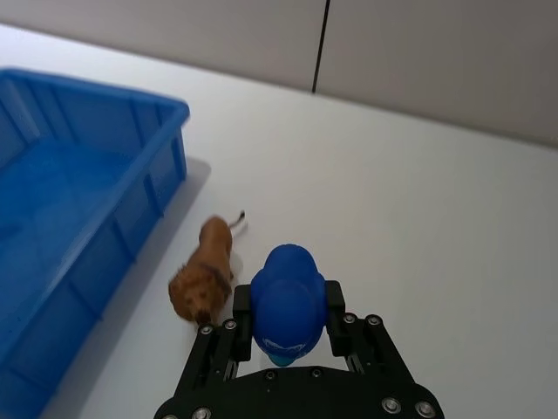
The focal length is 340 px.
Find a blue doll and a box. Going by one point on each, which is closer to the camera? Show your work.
Blue doll: pixel (288, 289), depth ~ 15.2 cm
Box: pixel (88, 97), depth ~ 29.4 cm
Compare the depths: 15.2 < 29.4
Closer to the camera: blue doll
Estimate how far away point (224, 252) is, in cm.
22.6
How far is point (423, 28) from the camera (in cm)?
36.1
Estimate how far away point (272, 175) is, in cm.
34.1
